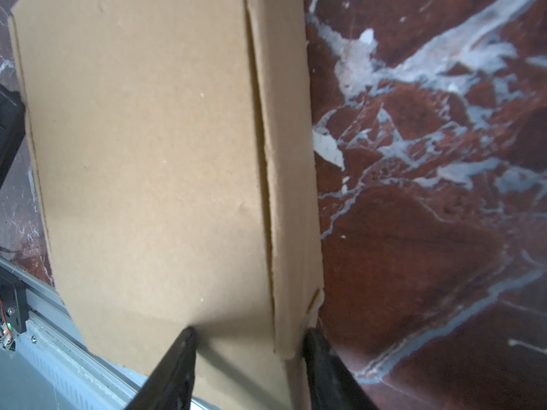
> What is the distance that the fingertips are from the cardboard box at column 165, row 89 (inches)?
3.7 inches
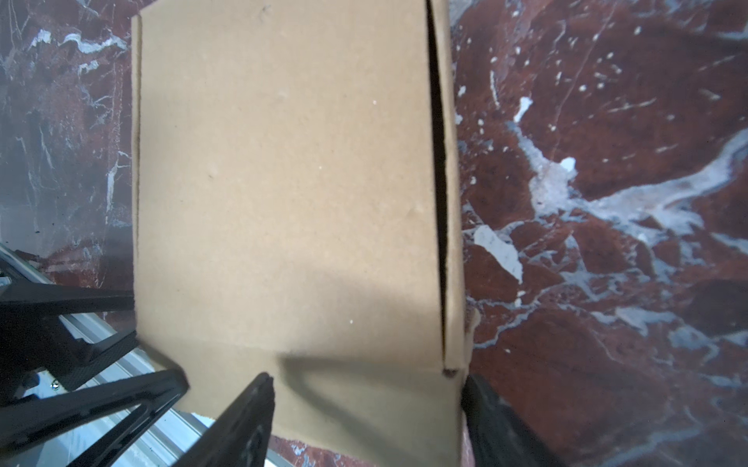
> What is the distance that the fingertips are from the cardboard box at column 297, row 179 (inches)?
2.9 inches
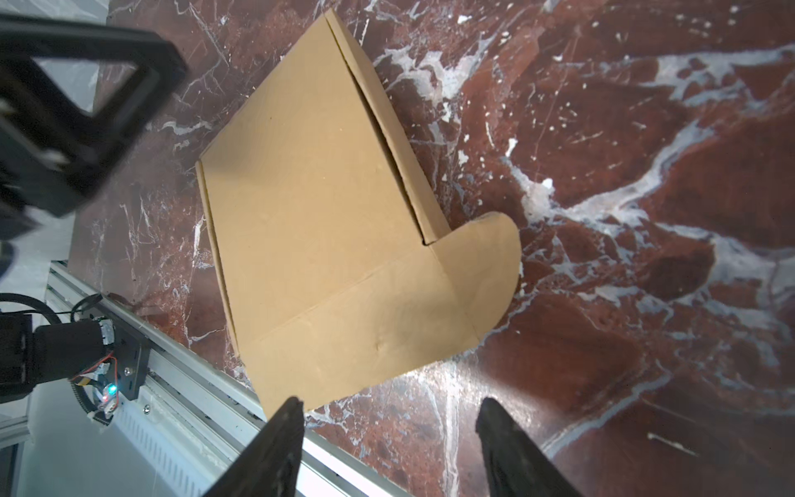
> What is the distance that the fingertips are from the cardboard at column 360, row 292 (inches)?
2.4 inches
